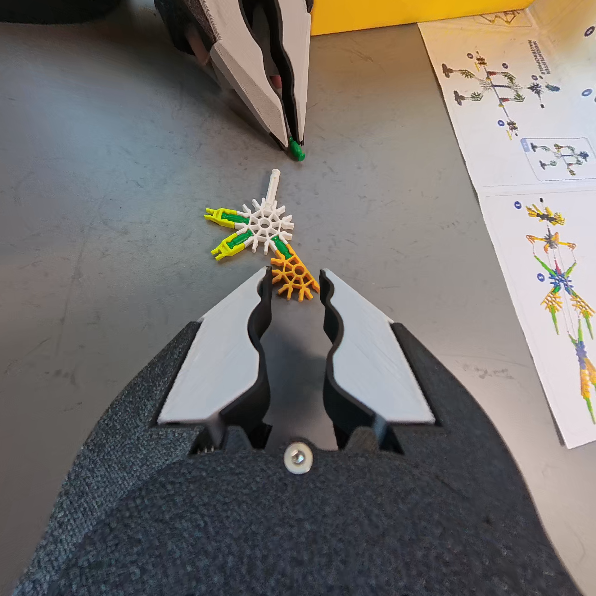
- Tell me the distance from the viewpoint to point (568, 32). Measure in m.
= 0.249
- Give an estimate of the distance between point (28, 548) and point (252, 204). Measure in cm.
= 20.4
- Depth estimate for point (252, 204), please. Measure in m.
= 0.169
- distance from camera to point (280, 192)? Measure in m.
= 0.175
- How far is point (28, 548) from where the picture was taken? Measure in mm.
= 111
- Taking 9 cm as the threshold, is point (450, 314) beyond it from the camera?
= yes
